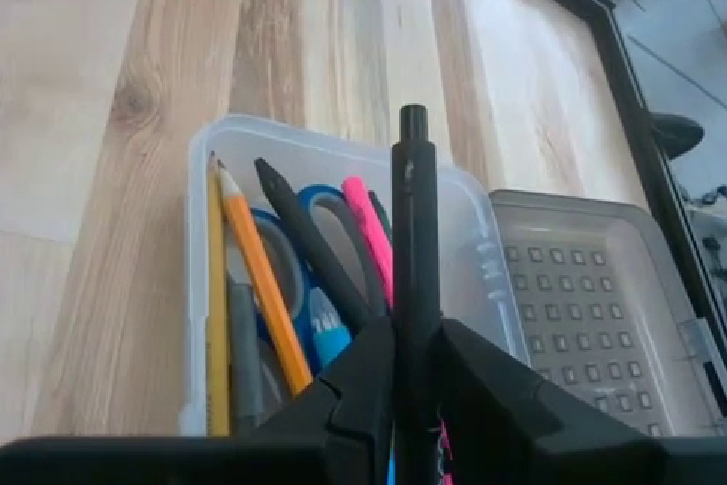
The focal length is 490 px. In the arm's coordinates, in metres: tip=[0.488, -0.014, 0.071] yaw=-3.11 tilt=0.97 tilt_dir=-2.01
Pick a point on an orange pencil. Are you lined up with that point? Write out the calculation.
Orange pencil: at (267, 294)
Spot straight below the gripper: (268, 395)
Error right in the image ~ -0.016 m
Error up in the image ~ 0.025 m
Image right, in the arm's axes = (cos(yaw), sin(yaw)) = (cos(-3.11), sin(-3.11)) = (-1.000, -0.032)
Image up, in the arm's axes = (-sin(yaw), cos(yaw)) = (0.032, -1.000)
Move = error right * image right + error up * image up = -0.016 * (-1.000, -0.032) + 0.025 * (0.032, -1.000) = (0.017, -0.024) m
Goal = tip + move = (0.488, -0.014) + (0.017, -0.024) = (0.505, -0.038) m
Length of the move = sqrt(0.017**2 + (-0.024)**2) = 0.029 m
Lined up (within 0.02 m)? 0.029 >= 0.02, so no
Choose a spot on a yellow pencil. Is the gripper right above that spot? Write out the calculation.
Yellow pencil: at (219, 286)
Spot straight below the gripper: (268, 395)
Error right in the image ~ -0.031 m
Error up in the image ~ 0.023 m
Image right, in the arm's axes = (cos(yaw), sin(yaw)) = (cos(-3.11), sin(-3.11)) = (-1.000, -0.032)
Image up, in the arm's axes = (-sin(yaw), cos(yaw)) = (0.032, -1.000)
Move = error right * image right + error up * image up = -0.031 * (-1.000, -0.032) + 0.023 * (0.032, -1.000) = (0.032, -0.022) m
Goal = tip + move = (0.488, -0.014) + (0.032, -0.022) = (0.520, -0.036) m
Length of the move = sqrt(0.032**2 + (-0.022)**2) = 0.039 m
Lined up (within 0.02 m)? 0.039 >= 0.02, so no
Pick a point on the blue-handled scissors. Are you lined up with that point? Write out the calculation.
Blue-handled scissors: at (364, 256)
Spot straight below the gripper: (268, 395)
Error right in the image ~ 0.026 m
Error up in the image ~ 0.052 m
Image right, in the arm's axes = (cos(yaw), sin(yaw)) = (cos(-3.11), sin(-3.11)) = (-1.000, -0.032)
Image up, in the arm's axes = (-sin(yaw), cos(yaw)) = (0.032, -1.000)
Move = error right * image right + error up * image up = 0.026 * (-1.000, -0.032) + 0.052 * (0.032, -1.000) = (-0.024, -0.053) m
Goal = tip + move = (0.488, -0.014) + (-0.024, -0.053) = (0.464, -0.067) m
Length of the move = sqrt((-0.024)**2 + (-0.053)**2) = 0.058 m
Lined up (within 0.02 m)? 0.058 >= 0.02, so no
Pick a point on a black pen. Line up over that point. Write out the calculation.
Black pen: at (409, 219)
Spot straight below the gripper: (268, 395)
Error right in the image ~ -0.011 m (measured parallel to the ground, though from here the point appears right of the landing spot)
Error up in the image ~ 0.019 m
Image right, in the arm's axes = (cos(yaw), sin(yaw)) = (cos(-3.11), sin(-3.11)) = (-1.000, -0.032)
Image up, in the arm's axes = (-sin(yaw), cos(yaw)) = (0.032, -1.000)
Move = error right * image right + error up * image up = -0.011 * (-1.000, -0.032) + 0.019 * (0.032, -1.000) = (0.012, -0.019) m
Goal = tip + move = (0.488, -0.014) + (0.012, -0.019) = (0.500, -0.033) m
Length of the move = sqrt(0.012**2 + (-0.019)**2) = 0.022 m
Lined up before the move (within 0.02 m)? 0.022 >= 0.02, so no
